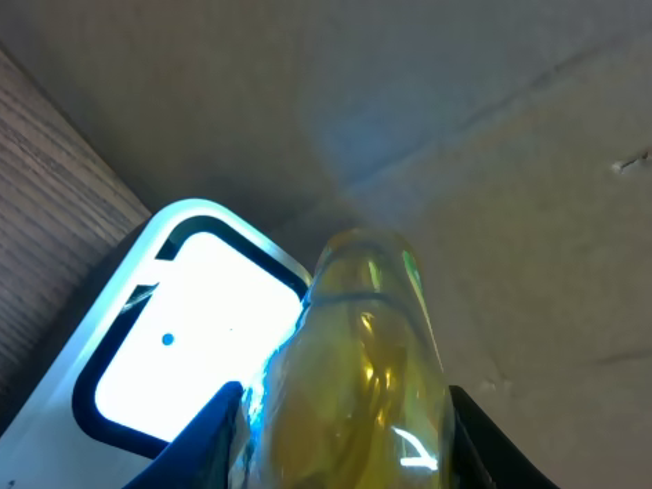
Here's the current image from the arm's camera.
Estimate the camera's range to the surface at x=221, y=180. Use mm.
243 mm.
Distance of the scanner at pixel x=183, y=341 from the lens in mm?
163 mm.
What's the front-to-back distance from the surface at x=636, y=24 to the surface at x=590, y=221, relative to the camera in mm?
40 mm.
